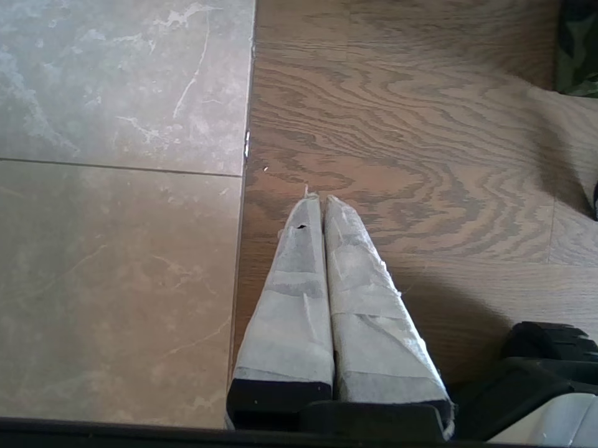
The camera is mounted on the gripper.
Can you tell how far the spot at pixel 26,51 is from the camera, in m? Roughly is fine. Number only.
0.55
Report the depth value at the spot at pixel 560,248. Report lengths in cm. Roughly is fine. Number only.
58
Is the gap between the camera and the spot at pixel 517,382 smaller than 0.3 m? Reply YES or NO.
NO
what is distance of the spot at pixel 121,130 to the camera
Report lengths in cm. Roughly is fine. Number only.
56
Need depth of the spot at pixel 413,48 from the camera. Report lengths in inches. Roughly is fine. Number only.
22
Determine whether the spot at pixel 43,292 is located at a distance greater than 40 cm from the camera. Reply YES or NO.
YES
